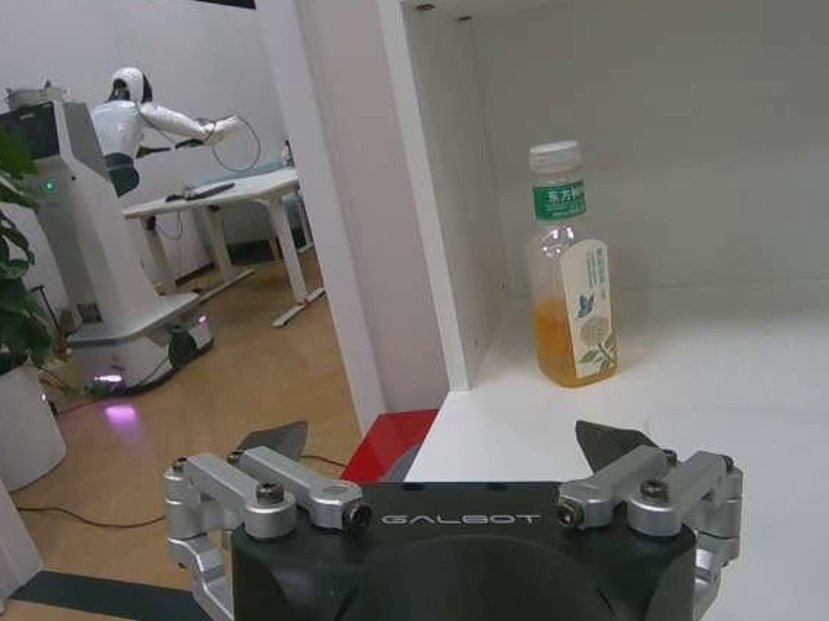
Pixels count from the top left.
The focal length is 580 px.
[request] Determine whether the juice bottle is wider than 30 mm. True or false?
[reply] true
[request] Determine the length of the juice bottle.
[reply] about 202 mm
